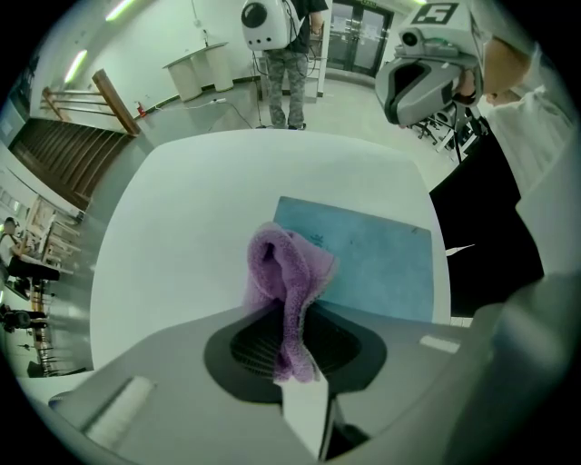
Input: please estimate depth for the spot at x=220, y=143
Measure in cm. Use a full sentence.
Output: The estimated depth of the spot at x=220, y=143 from the camera is 21.6cm.
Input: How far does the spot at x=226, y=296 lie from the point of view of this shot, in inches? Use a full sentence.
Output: The spot at x=226, y=296 sits 5.0in from the camera.
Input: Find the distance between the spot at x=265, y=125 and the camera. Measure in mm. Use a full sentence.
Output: The spot at x=265, y=125 appears at a camera distance of 1431mm.
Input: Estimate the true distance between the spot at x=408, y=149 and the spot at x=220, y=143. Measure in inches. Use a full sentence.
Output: Measured point to point, the spot at x=408, y=149 and the spot at x=220, y=143 are 91.2in apart.
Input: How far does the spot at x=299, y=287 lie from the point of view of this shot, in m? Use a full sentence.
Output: The range from the camera to the spot at x=299, y=287 is 0.097m.
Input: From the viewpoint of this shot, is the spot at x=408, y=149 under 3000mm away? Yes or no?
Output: Yes
